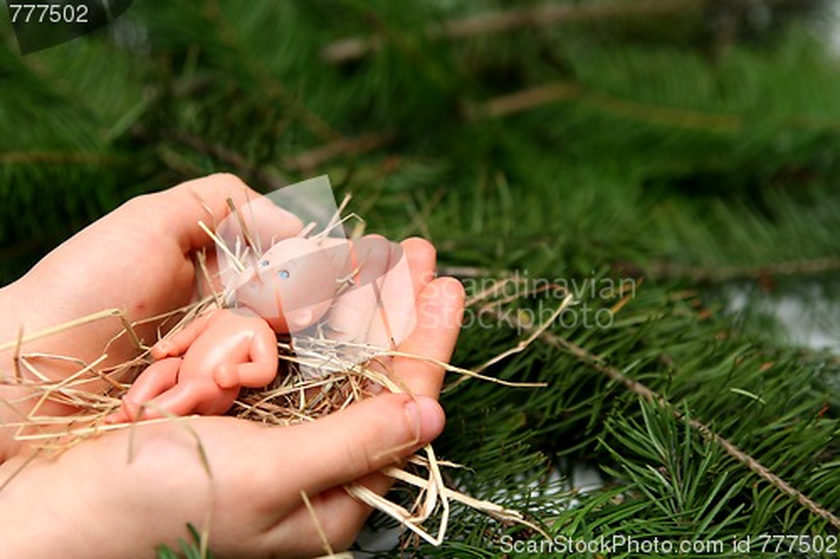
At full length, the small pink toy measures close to 95 millimeters.
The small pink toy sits 413 millimeters from the camera.
